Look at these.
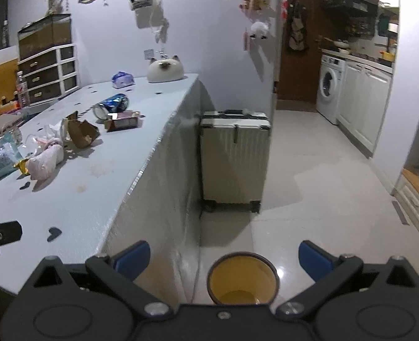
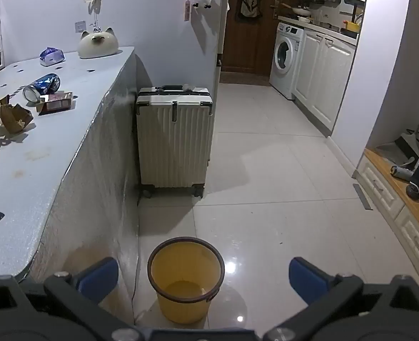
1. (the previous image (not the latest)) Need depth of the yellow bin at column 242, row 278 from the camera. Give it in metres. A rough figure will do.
0.9
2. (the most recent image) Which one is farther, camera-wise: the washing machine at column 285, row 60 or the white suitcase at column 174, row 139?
washing machine
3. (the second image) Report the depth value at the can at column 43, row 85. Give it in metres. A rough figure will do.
0.6
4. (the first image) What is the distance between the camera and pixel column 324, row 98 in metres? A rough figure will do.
2.6
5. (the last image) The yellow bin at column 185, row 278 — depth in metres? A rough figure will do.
1.0
